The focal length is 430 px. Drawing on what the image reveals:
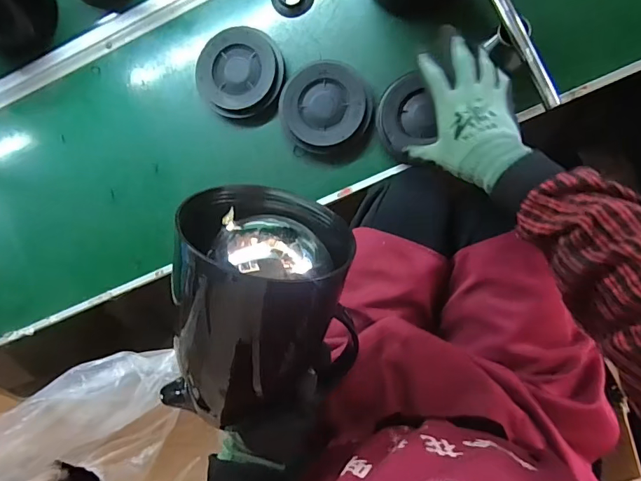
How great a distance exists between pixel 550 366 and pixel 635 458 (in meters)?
0.182

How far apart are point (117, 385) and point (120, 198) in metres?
0.266

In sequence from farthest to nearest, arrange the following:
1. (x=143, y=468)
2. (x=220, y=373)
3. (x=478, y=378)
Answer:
(x=143, y=468) > (x=478, y=378) > (x=220, y=373)

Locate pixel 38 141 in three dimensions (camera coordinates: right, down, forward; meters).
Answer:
(-0.455, -0.160, 0.695)

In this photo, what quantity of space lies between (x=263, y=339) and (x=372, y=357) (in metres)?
0.203

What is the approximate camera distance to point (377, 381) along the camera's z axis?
0.484m

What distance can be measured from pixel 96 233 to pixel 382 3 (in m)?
0.522

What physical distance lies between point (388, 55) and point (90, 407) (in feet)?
2.021

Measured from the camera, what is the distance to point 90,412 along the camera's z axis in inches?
23.23

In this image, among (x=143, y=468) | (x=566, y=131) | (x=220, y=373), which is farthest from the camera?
(x=566, y=131)

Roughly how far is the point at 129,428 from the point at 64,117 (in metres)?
0.478

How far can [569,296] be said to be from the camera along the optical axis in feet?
1.258

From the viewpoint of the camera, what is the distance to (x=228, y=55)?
58.4cm

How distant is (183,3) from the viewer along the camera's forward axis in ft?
2.094

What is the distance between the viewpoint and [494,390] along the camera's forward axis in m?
0.466

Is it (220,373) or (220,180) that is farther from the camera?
(220,180)

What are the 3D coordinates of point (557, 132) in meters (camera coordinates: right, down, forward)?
(0.701, -0.318, 1.270)

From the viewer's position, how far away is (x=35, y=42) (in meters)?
0.671

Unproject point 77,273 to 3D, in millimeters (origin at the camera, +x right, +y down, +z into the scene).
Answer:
(-374, 50, 669)

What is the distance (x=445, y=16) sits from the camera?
0.474 meters

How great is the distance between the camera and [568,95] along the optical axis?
1.753 ft

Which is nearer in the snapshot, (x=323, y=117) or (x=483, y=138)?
(x=483, y=138)

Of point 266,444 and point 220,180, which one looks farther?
point 220,180
